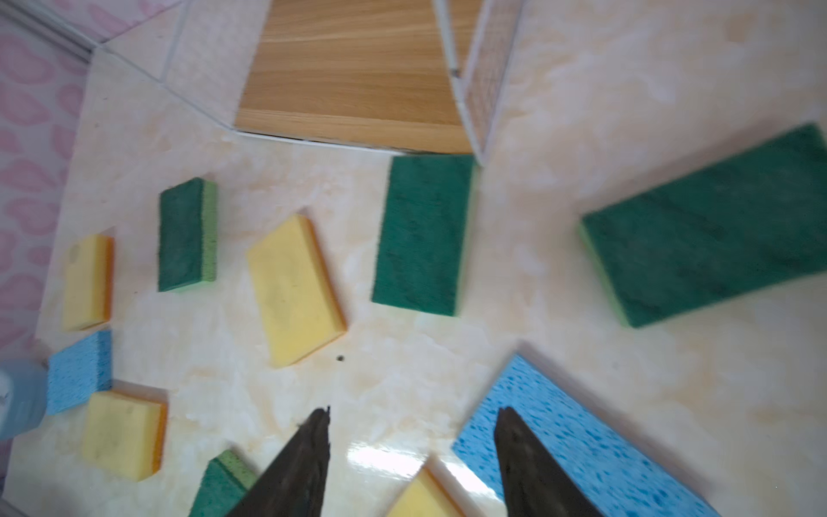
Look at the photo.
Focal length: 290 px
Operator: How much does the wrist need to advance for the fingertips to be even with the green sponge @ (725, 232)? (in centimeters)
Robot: about 8.3 cm
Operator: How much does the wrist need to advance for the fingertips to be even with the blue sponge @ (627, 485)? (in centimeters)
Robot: about 3.0 cm
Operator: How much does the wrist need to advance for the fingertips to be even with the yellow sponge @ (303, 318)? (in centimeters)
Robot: about 14.1 cm
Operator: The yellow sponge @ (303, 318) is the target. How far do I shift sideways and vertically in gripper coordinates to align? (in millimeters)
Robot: left by 91 mm / down by 67 mm
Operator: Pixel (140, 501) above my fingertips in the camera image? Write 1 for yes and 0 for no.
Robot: 0
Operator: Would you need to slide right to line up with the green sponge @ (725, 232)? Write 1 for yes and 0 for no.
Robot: 1
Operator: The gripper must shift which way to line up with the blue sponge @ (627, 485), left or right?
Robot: right
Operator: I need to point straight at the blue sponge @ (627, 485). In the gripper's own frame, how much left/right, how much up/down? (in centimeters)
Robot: right by 12.4 cm / down by 9.3 cm
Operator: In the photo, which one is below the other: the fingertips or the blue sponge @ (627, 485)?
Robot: the blue sponge @ (627, 485)
